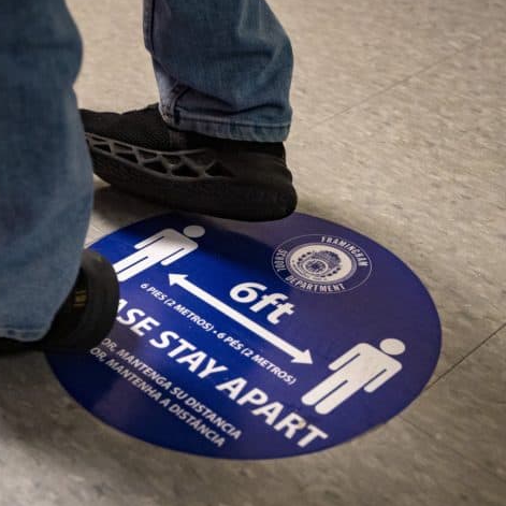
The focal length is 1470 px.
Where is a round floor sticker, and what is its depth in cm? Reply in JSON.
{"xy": [255, 336], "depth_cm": 128.9}
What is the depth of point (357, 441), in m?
1.20
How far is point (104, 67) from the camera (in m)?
1.72
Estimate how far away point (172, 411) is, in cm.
121.5
